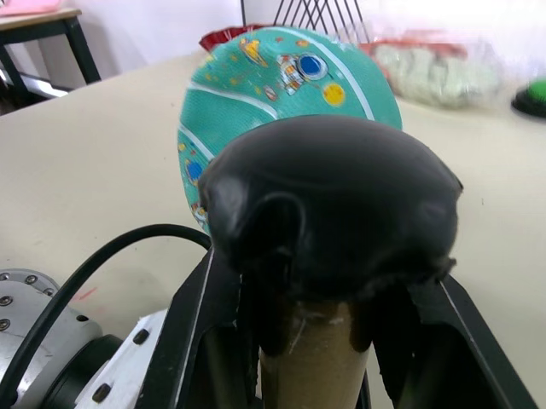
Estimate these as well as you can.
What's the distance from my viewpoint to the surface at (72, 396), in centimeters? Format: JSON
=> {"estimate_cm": 13.7}
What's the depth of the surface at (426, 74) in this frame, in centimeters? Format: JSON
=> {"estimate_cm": 46.5}
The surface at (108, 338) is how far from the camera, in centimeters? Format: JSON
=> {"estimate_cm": 16.2}
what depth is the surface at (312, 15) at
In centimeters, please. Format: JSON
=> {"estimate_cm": 75.9}
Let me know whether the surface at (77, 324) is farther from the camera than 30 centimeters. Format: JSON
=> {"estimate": false}
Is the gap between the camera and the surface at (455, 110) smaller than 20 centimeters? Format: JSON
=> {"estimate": false}
